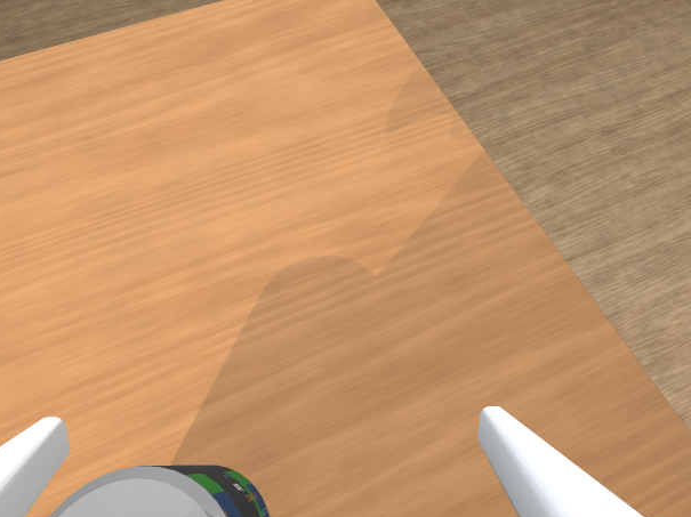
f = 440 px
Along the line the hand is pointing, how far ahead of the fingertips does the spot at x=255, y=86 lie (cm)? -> About 31.8 centimetres along the axis.
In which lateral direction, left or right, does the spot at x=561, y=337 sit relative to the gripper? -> Should be right.
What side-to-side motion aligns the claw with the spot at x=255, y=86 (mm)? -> 36 millimetres to the left to line up with the spot at x=255, y=86.
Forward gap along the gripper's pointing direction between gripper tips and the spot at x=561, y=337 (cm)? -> That'd be 16.4 centimetres.
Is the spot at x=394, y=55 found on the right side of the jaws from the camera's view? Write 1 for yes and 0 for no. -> 1
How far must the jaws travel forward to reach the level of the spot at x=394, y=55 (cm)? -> 34.0 centimetres in the pointing direction.
